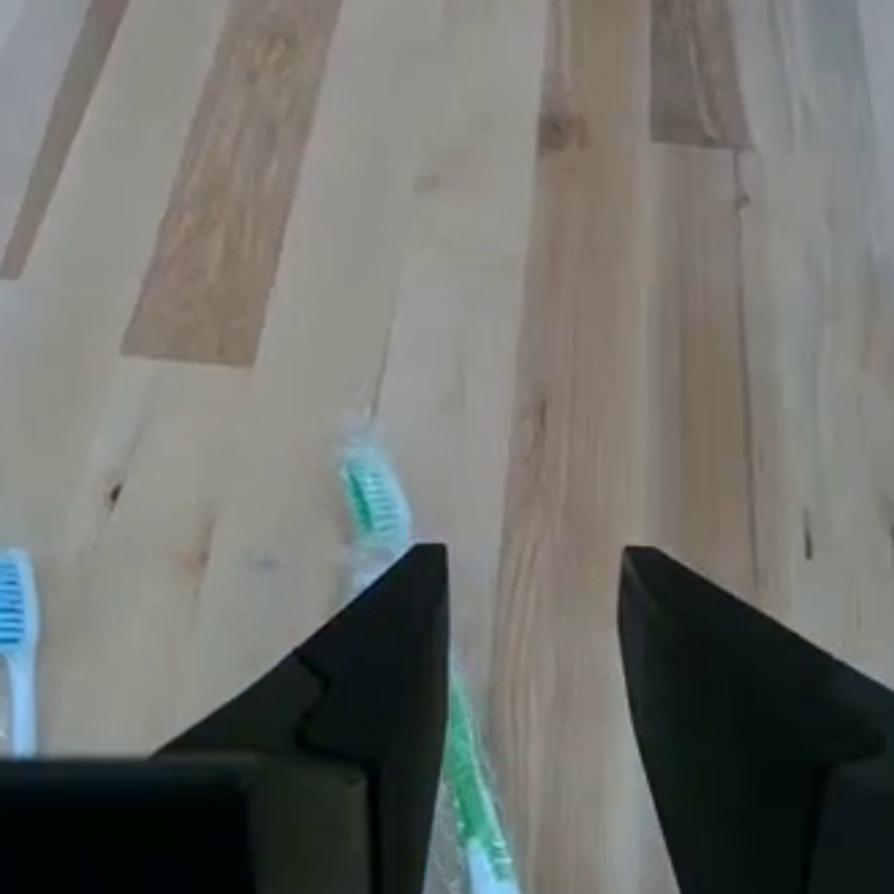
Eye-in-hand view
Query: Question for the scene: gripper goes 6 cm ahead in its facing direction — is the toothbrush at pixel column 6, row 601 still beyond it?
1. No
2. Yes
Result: 2.
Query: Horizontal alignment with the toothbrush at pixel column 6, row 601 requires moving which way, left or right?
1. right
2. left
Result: 2.
